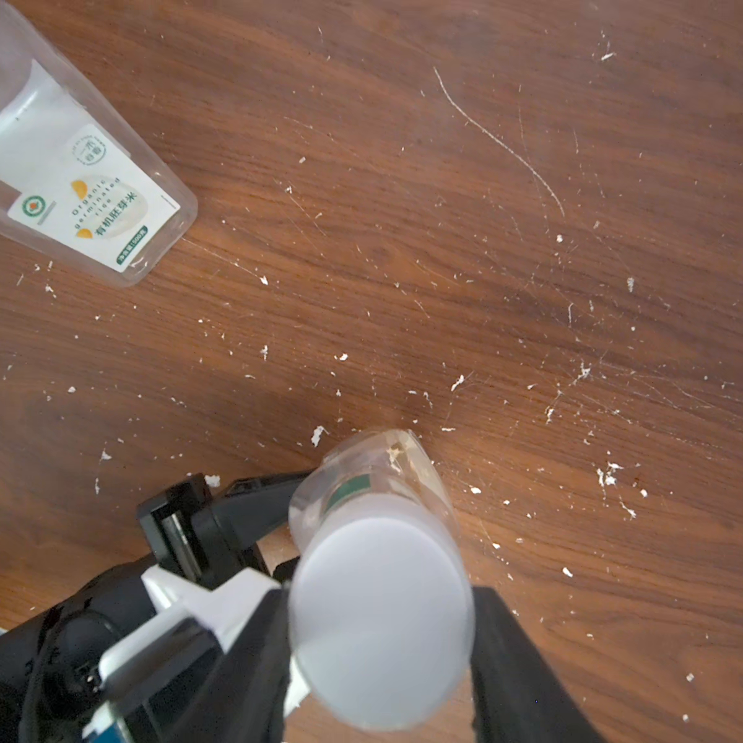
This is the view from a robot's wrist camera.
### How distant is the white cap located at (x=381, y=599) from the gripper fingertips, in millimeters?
About 14 mm

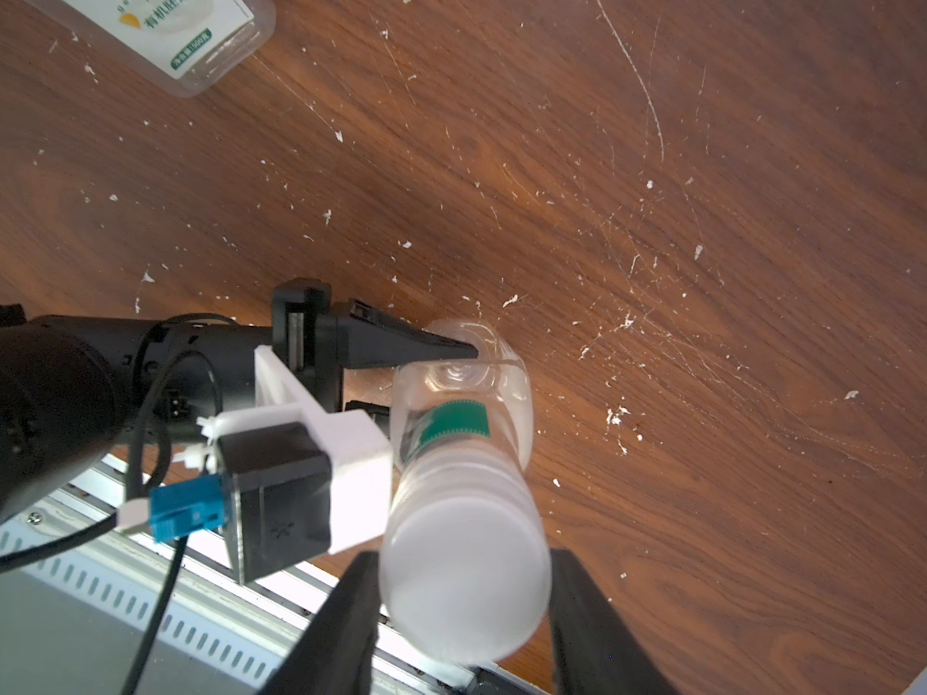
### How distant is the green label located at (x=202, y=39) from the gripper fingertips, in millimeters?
About 289 mm

